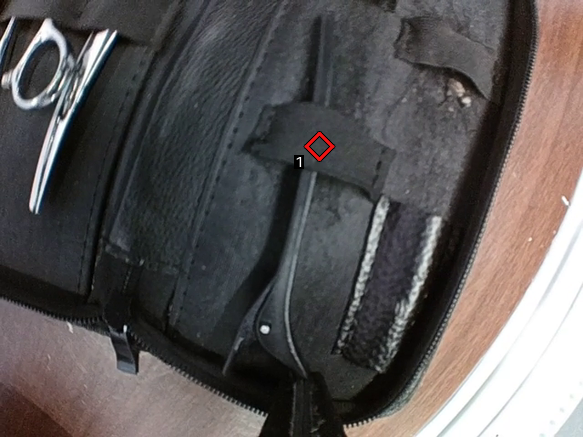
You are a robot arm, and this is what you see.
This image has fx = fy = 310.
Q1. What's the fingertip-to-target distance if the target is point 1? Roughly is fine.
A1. 76 mm.

